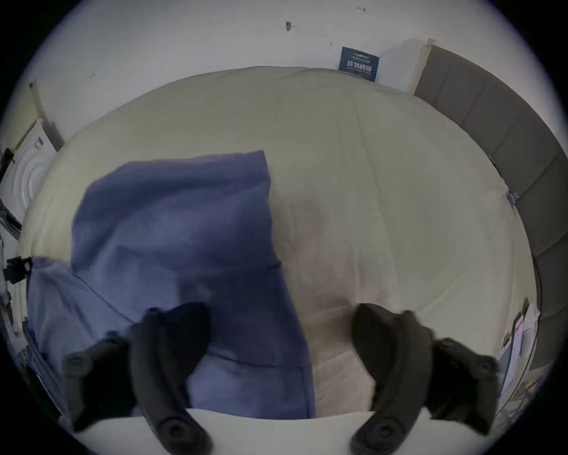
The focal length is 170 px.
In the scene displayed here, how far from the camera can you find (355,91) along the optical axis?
29.1 cm

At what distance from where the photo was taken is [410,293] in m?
0.101

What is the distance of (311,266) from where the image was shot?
111mm

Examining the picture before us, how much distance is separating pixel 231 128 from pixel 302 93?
176 mm

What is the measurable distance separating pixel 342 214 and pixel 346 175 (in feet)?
0.146

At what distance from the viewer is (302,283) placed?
0.105m

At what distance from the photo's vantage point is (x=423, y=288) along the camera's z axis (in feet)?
0.334

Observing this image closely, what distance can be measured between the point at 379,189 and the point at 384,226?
0.041 metres

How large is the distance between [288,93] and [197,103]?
6.66 inches

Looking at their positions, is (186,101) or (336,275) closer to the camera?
(336,275)

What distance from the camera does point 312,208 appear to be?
0.428 ft

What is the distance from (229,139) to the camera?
0.170 metres

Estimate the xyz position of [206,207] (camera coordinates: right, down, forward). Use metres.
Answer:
(-0.065, -0.016, 0.133)

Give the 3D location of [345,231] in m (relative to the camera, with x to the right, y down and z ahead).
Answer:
(0.046, 0.003, 0.123)

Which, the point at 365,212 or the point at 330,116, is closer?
the point at 365,212

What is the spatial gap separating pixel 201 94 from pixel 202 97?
0.034 meters

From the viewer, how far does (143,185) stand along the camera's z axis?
0.422 ft

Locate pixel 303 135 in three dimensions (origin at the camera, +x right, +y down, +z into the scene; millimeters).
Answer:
(22, -105, 176)

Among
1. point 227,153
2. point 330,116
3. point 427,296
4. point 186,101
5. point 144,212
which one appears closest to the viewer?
point 427,296

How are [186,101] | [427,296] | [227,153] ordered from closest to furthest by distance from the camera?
[427,296], [227,153], [186,101]

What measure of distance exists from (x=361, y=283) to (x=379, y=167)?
126 mm

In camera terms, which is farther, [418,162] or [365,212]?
[418,162]

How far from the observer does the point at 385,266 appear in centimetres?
11.1
